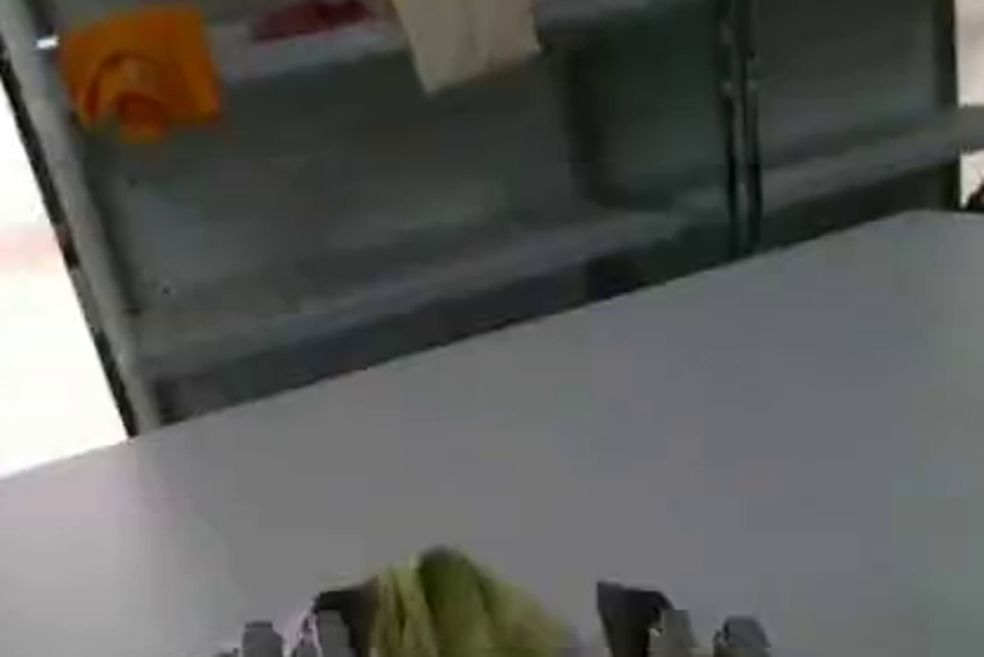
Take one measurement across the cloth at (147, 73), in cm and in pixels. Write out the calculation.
Actual size ≈ 18.6 cm
Edge pixels: (70, 99), (211, 52)
Size in pixels = √((211 - 70)² + (99 - 52)²) = 149 px
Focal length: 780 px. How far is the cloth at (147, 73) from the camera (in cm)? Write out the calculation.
Depth = focal length × actual size / size in pixels = 780 × 18.6 / 149 = 97.4 cm
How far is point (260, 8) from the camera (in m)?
1.361
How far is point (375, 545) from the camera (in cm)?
37.5
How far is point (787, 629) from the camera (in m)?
0.268
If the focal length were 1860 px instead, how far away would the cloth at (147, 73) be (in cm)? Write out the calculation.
Depth = focal length × actual size / size in pixels = 1860 × 18.6 / 149 = 232.2 cm
